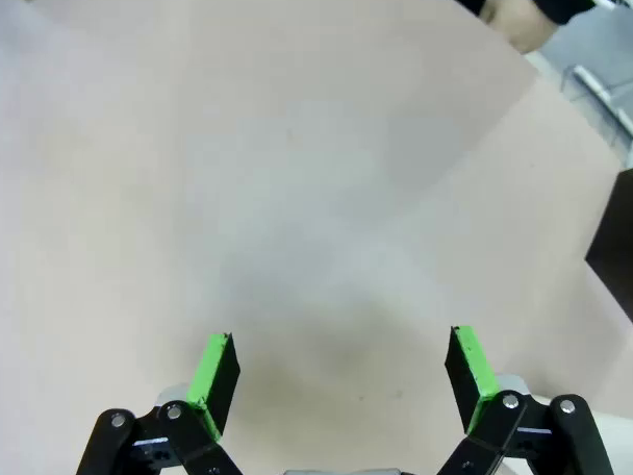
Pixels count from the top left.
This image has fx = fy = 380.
Give me the depth of point [358, 182]. [inches]
10.2 in.

Give me the depth of point [224, 255]. [inches]
9.6 in.

Give me the depth of point [588, 449]. [inches]
2.5 in.

